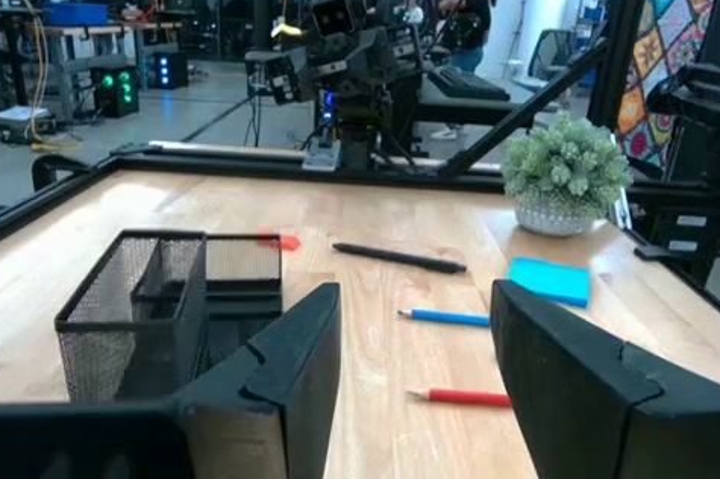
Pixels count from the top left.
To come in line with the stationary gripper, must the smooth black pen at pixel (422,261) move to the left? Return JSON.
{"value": true}
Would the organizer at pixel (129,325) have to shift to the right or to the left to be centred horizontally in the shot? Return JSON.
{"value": "right"}
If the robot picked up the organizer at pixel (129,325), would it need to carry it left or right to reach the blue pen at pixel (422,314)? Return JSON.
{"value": "right"}
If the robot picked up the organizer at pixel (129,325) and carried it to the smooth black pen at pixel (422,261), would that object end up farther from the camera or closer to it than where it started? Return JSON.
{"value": "farther"}
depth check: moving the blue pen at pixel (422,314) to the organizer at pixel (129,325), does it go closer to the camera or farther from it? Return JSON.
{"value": "closer"}
